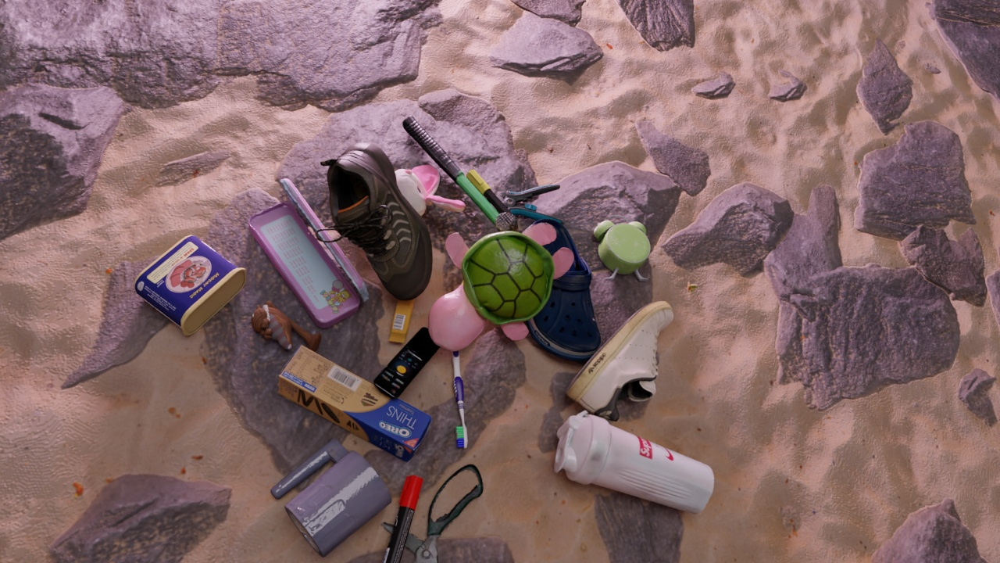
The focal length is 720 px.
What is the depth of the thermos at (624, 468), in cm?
100.9
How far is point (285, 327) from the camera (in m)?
0.980
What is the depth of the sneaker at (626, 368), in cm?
108.2
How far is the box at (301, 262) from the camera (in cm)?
104.0
